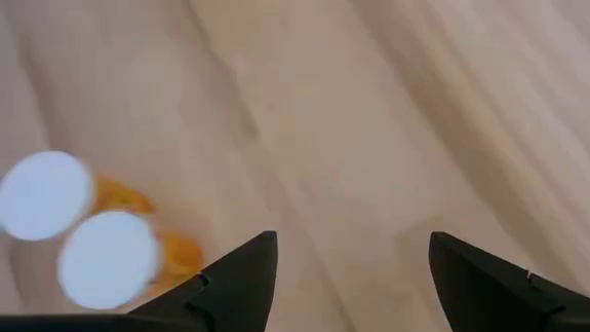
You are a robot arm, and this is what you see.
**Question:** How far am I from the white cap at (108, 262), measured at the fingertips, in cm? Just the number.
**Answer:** 12.0

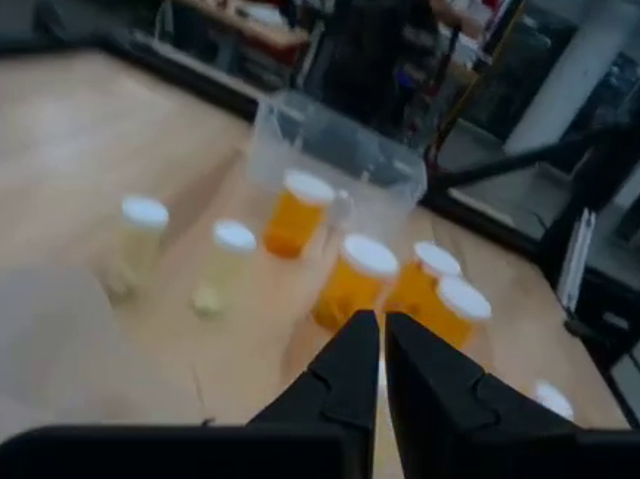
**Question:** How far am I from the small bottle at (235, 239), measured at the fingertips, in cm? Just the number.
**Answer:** 20.5

